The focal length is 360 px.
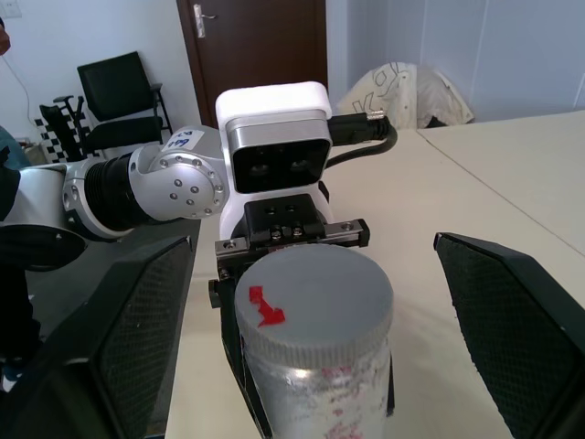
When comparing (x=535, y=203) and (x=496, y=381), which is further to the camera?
(x=535, y=203)

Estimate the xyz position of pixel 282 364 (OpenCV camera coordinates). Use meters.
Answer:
(-0.001, 0.034, 0.082)

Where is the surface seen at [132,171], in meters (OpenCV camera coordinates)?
(-0.105, -0.031, 0.247)

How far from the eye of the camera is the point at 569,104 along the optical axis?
0.82 meters

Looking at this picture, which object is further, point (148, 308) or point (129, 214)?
point (129, 214)

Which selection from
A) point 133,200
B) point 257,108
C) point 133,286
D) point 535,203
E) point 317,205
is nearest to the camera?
point 133,286

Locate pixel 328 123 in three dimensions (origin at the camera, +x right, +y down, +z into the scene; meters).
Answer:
(0.023, -0.050, 0.191)

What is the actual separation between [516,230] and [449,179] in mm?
142

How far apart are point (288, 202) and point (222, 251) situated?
41 millimetres

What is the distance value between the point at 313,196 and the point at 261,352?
0.378 ft

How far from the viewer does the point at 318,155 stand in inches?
6.06

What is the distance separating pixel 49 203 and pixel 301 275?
0.25 metres

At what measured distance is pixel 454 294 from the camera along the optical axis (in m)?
0.09

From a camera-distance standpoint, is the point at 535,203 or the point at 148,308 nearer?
the point at 148,308

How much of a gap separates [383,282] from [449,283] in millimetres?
18

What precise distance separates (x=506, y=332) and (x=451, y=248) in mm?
27

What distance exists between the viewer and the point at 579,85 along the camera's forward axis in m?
0.80

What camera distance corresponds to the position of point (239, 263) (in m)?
0.16

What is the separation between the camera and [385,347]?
0.09 m

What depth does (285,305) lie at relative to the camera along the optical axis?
0.288 feet

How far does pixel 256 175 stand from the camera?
0.522 feet

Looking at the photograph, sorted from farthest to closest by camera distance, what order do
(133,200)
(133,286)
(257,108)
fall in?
(133,200)
(257,108)
(133,286)

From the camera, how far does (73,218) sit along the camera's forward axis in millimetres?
264
